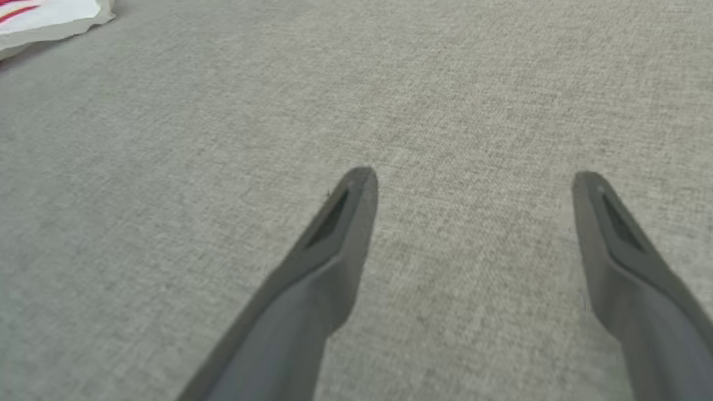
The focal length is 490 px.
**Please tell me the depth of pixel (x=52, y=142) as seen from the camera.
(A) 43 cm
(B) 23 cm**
B

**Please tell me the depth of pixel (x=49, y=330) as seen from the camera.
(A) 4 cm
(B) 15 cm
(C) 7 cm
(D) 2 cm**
B

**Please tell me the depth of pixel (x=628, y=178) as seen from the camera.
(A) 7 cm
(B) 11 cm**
B

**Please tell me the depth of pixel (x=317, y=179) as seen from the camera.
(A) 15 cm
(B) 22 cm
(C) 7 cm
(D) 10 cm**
A

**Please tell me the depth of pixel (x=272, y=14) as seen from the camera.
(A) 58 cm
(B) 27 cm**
B

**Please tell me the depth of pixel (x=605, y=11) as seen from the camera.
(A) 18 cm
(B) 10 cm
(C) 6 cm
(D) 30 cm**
A

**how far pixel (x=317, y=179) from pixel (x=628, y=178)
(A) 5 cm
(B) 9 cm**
B

